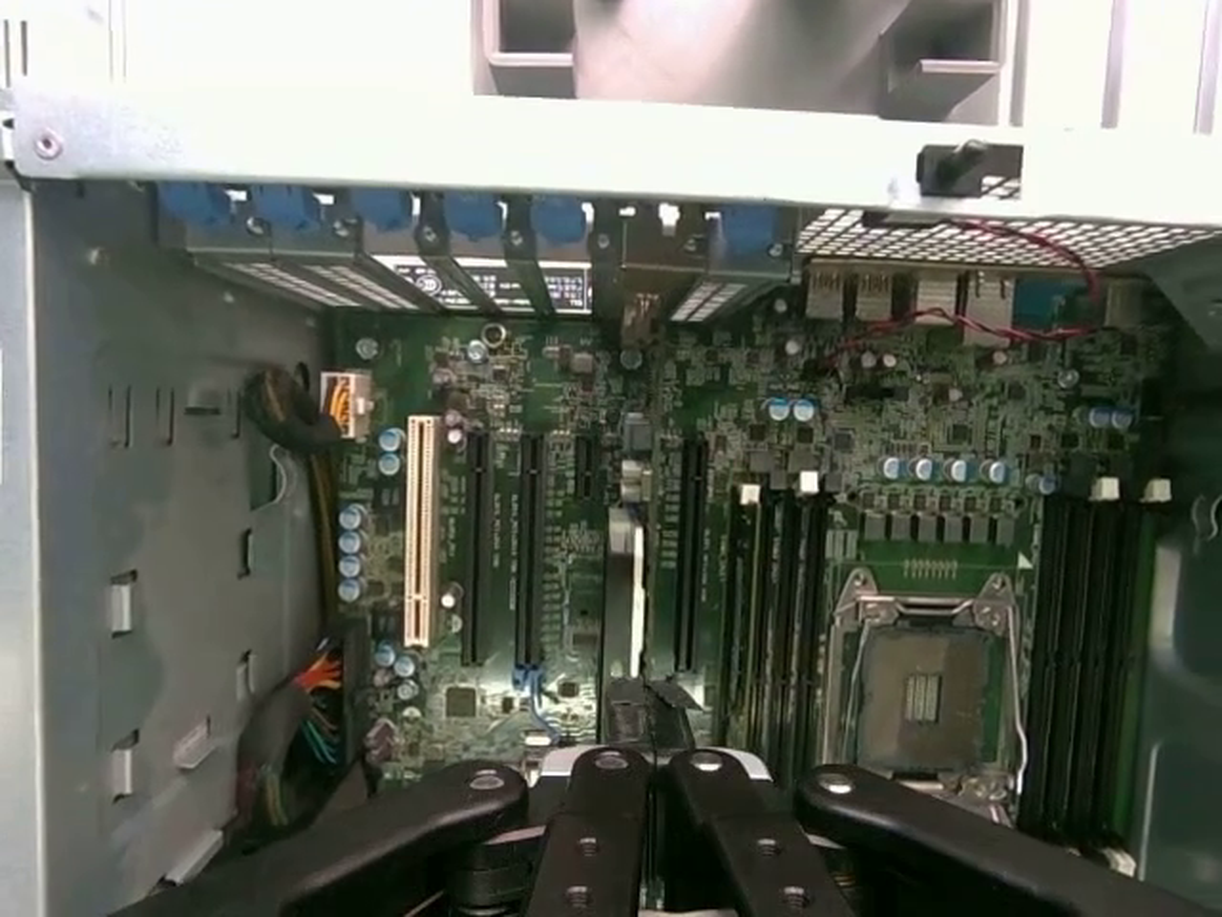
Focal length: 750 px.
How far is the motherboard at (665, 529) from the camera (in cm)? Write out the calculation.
Actual size ≈ 31.1 cm
Edges: (341, 518), (1141, 546)
Apparent size = sqrt((1141 - 341)^2 + (546 - 518)^2) = 800 px
Depth = focal length * actual size / apparent size = 750 * 31.1 / 800 = 29.2 cm
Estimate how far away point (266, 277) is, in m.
0.21
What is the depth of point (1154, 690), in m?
0.30
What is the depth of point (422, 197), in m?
0.17
